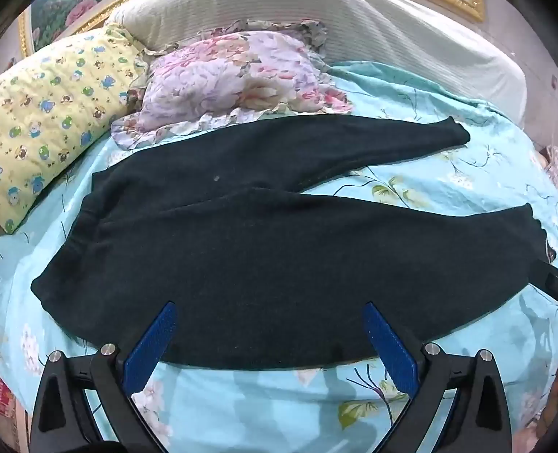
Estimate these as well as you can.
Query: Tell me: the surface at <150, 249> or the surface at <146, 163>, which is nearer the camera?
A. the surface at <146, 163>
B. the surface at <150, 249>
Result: B
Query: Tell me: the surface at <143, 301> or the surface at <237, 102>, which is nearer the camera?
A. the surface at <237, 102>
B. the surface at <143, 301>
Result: B
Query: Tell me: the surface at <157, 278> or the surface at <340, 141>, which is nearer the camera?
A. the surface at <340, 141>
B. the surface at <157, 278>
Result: B
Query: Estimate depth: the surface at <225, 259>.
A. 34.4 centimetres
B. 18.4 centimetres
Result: B
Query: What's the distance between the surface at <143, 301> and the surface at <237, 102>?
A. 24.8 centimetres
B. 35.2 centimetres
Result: B
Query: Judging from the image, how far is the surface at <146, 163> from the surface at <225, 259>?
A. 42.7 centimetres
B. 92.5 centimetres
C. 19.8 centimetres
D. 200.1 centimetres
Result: C
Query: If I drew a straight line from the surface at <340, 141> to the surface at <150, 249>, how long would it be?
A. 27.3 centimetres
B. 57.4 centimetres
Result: A
